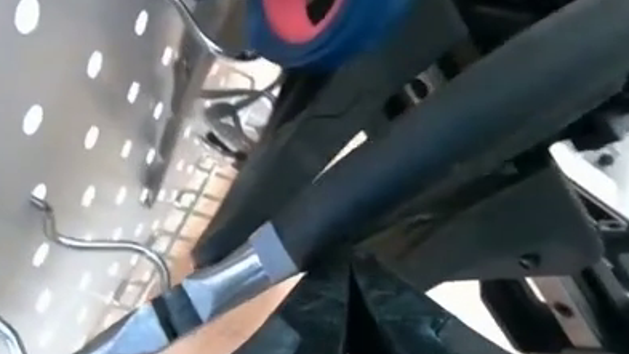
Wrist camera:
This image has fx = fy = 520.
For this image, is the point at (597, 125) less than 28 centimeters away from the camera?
yes

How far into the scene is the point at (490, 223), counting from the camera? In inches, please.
5.0 inches

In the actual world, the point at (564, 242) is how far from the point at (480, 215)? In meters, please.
0.022 meters

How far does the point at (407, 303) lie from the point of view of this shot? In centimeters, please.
7.9 centimeters

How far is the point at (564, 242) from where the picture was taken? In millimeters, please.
130 millimeters

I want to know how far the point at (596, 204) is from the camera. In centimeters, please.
62.8 centimeters

